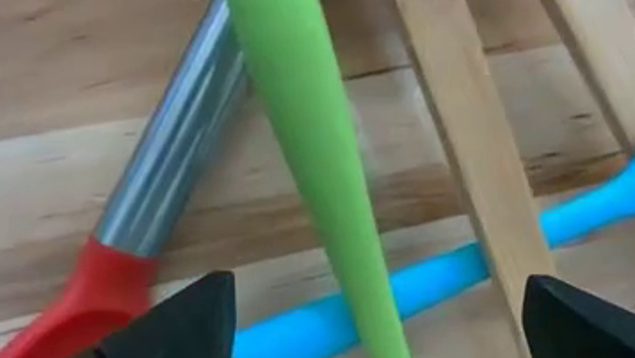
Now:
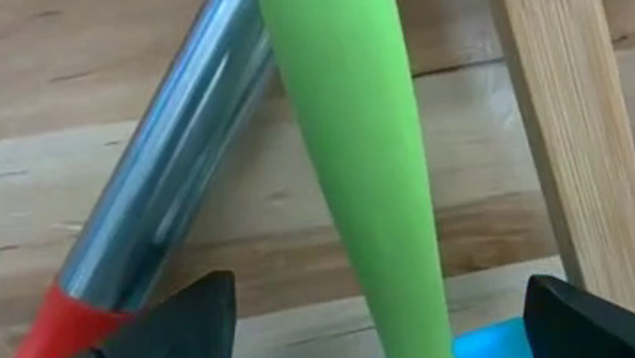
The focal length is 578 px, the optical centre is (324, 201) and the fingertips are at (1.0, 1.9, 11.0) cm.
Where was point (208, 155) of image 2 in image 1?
[202, 142]
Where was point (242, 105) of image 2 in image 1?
[226, 104]
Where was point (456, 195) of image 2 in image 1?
[394, 166]
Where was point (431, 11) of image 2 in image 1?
[364, 28]
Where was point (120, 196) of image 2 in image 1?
[137, 174]
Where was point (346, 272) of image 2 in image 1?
[310, 228]
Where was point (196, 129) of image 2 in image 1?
[192, 122]
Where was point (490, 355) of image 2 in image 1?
[418, 284]
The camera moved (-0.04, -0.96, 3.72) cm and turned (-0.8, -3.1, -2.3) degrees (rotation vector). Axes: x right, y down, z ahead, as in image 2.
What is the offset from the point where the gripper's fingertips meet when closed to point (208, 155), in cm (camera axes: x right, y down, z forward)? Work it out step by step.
Match in image 1: (202, 142)
Lens distortion: small
With the camera's turn undone = (202, 142) rotated by (0.8, 3.1, 2.3) degrees = (237, 130)
Shift in x = 237 − 208 = 29 px
Pixels from centre = 237 − 324 = -87 px
Depth = (focal length × move right − pixels from centre × move ahead) ÷ shift = (578 × (-0.04) − (-87) × 3.72) ÷ 29 = (-23.12 − (-323.64)) ÷ 29 = 300.52 ÷ 29 = 10.4 cm
Right of the camera = (x − centre x) × depth ÷ focal length = (208 − 324) × 10.4 ÷ 578 = -2.1 cm
Down from the camera = (y − centre y) × depth ÷ focal length = (155 − 201) × 10.4 ÷ 578 = -0.8 cm
From the fingertips = (right, down, depth) − fingertips = (-2.1, -0.8, 10.4) − (1.0, 1.9, 11.0) = (-3.1, -2.7, -0.6) cm
Between the fingers? no
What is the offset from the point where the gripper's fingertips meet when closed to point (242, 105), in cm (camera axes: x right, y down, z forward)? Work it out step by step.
Match in image 1: (226, 104)
Lens distortion: small
With the camera's turn undone = (226, 104) rotated by (0.8, 3.1, 2.3) degrees = (262, 93)
Shift in x = 262 − 242 = 20 px
Pixels from centre = 262 − 324 = -62 px
Depth = (focal length × move right − pixels from centre × move ahead) ÷ shift = (578 × (-0.04) − (-62) × 3.72) ÷ 20 = (-23.12 − (-230.64)) ÷ 20 = 207.52 ÷ 20 = 10.4 cm
Right of the camera = (x − centre x) × depth ÷ focal length = (242 − 324) × 10.4 ÷ 578 = -1.5 cm
Down from the camera = (y − centre y) × depth ÷ focal length = (105 − 201) × 10.4 ÷ 578 = -1.7 cm
From the fingertips = (right, down, depth) − fingertips = (-1.5, -1.7, 10.4) − (1.0, 1.9, 11.0) = (-2.5, -3.6, -0.6) cm
Between the fingers? no
